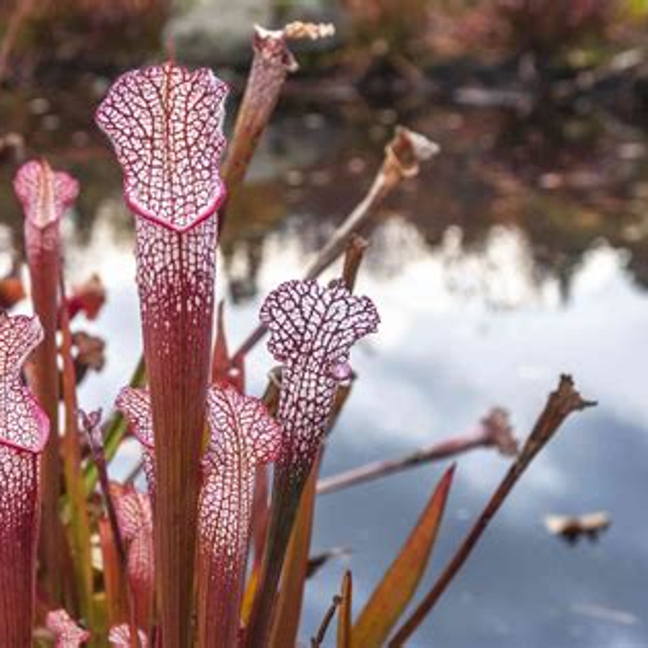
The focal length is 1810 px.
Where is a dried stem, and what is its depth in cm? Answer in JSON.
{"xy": [377, 192], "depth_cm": 121.1}
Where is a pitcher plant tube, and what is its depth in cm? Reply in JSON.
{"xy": [46, 305], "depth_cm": 106.3}
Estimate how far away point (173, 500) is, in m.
0.881
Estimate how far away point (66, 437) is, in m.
1.136
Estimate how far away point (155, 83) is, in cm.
83.7
